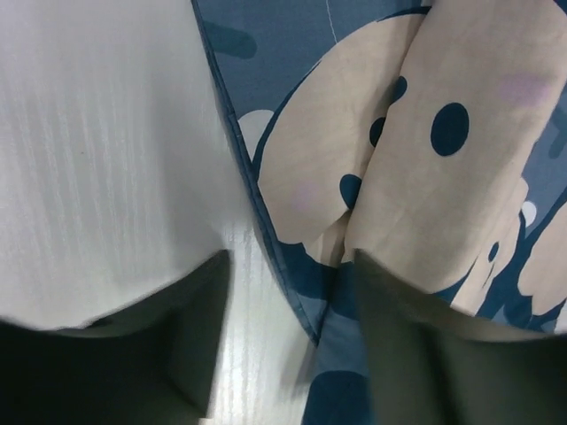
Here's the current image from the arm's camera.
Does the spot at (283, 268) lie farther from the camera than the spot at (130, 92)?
Yes.
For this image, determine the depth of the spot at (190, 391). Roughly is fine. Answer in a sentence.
The spot at (190, 391) sits 0.09 m from the camera.
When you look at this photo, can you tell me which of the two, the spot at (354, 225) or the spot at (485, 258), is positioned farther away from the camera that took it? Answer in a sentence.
Comparing the spot at (354, 225) with the spot at (485, 258), the object at greater depth is the spot at (485, 258).
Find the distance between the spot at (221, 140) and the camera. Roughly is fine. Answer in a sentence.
The z-distance from the camera to the spot at (221, 140) is 0.13 m.
